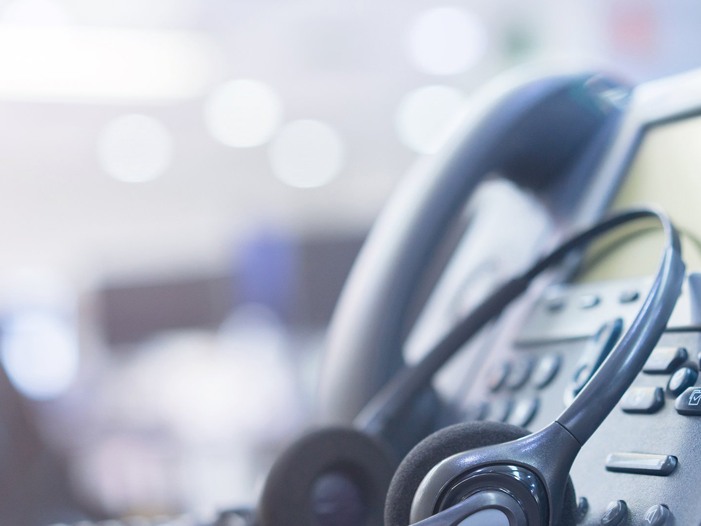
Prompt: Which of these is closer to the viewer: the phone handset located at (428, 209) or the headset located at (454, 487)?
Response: The headset.

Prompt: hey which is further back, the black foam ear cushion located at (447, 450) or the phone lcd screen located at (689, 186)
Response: The phone lcd screen.

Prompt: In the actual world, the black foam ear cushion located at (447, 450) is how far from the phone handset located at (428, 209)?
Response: 205 mm.

